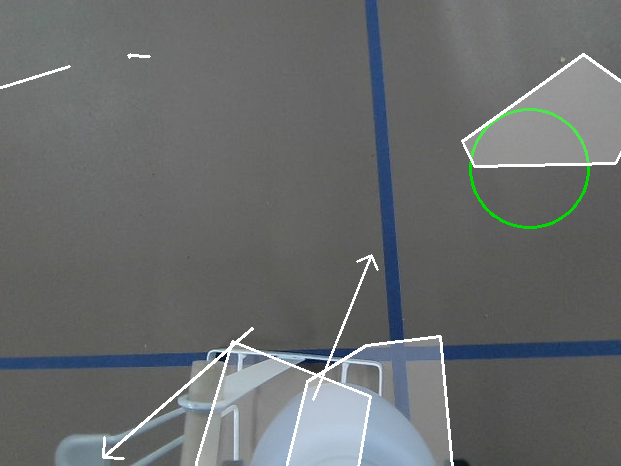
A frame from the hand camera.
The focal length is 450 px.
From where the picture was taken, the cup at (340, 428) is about 0.157 m away.
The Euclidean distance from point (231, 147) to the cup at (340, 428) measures 0.280 m.
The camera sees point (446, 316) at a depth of 0.328 m.
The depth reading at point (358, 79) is 0.371 m.
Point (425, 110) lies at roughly 0.356 m from the camera.
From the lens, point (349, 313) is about 0.342 m away.
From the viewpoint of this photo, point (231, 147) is 0.384 m away.
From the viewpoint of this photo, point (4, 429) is 0.382 m away.
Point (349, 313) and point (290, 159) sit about 0.133 m from each other.
